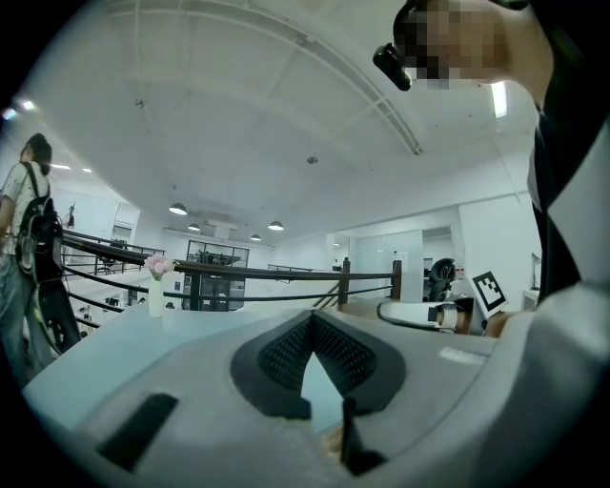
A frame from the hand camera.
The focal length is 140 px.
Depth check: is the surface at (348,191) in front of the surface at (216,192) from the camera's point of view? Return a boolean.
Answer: true
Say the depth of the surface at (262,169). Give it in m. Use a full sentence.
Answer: Measured from the camera, the surface at (262,169) is 3.70 metres away.
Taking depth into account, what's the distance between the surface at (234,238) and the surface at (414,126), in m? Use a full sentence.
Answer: The surface at (234,238) and the surface at (414,126) are 7.61 metres apart.
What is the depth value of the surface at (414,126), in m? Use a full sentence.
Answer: By my estimate, the surface at (414,126) is 1.77 metres from the camera.
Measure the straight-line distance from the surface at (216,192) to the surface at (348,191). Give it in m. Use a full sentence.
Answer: Between the surface at (216,192) and the surface at (348,191), the distance is 4.55 metres.
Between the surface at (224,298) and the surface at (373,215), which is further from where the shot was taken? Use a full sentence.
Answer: As for the surface at (373,215) and the surface at (224,298), the farther away is the surface at (373,215).
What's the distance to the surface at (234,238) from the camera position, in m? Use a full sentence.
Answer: Relative to the camera, the surface at (234,238) sits at a depth of 6.66 metres.
